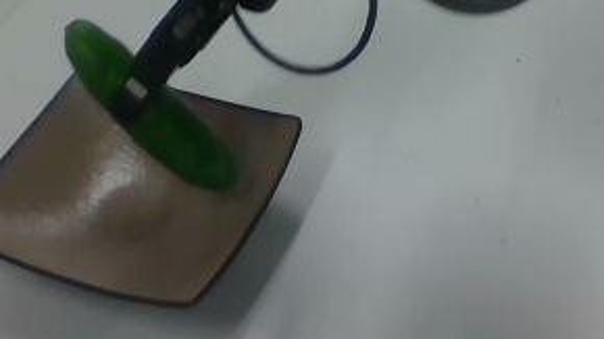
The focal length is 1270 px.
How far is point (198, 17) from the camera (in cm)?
86.5
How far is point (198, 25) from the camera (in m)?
0.863
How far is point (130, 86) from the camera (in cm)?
89.7
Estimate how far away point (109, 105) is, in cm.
91.3
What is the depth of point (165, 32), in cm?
84.3
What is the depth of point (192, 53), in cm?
88.7
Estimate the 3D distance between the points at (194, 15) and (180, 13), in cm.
1.0
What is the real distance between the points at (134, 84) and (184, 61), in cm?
4.0
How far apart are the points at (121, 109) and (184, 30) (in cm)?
9.3
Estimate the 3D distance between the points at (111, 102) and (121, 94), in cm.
1.6
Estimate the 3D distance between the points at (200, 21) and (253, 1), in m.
0.038
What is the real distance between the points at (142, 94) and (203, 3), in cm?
8.5
